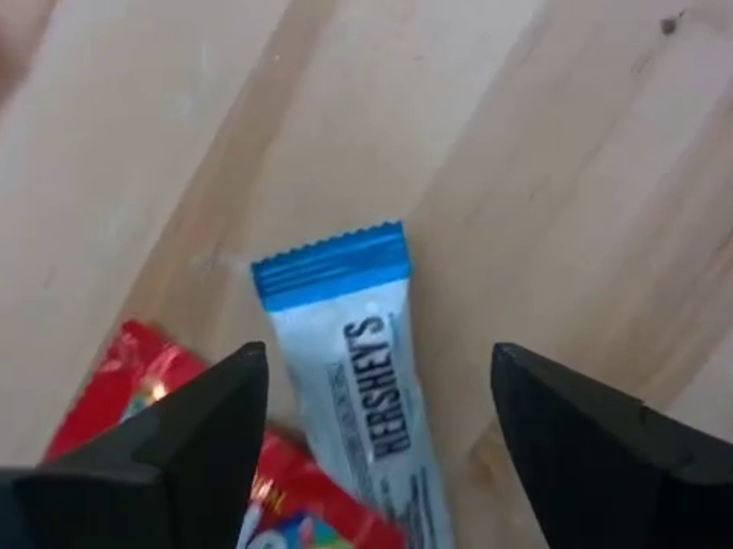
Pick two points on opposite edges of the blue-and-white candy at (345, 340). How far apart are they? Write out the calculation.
Real size: about 6.2 cm
Opposite edges: (325, 240), (382, 513)
Apparent size = sqrt((382 - 325)^2 + (513 - 240)^2) = 279 px
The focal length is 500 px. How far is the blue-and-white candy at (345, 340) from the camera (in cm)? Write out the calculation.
Depth = focal length * real size / apparent size = 500 * 6.2 / 279 = 11.1 cm
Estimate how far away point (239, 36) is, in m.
0.11
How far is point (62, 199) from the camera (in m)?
0.12
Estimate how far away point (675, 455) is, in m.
0.06
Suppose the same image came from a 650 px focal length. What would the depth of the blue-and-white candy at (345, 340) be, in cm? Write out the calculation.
Depth = focal length * real size / apparent size = 650 * 6.2 / 279 = 14.4 cm
